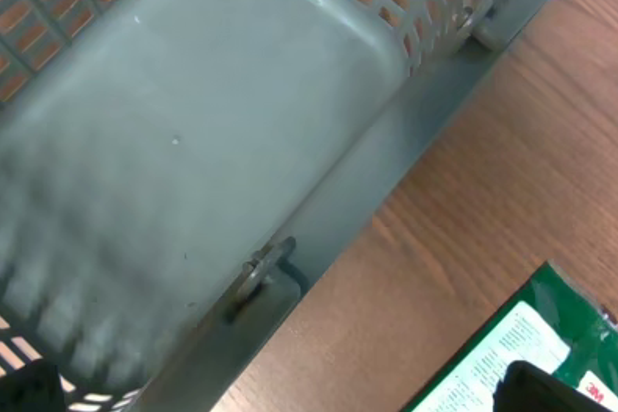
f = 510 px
Input: How far ahead, along the approach direction, is the basket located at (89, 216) from the gripper fingers, in centimeters? Leave out the unit.
Output: 28.6
Input: Before grasping the basket, does the gripper need to go left?
Output: Yes.
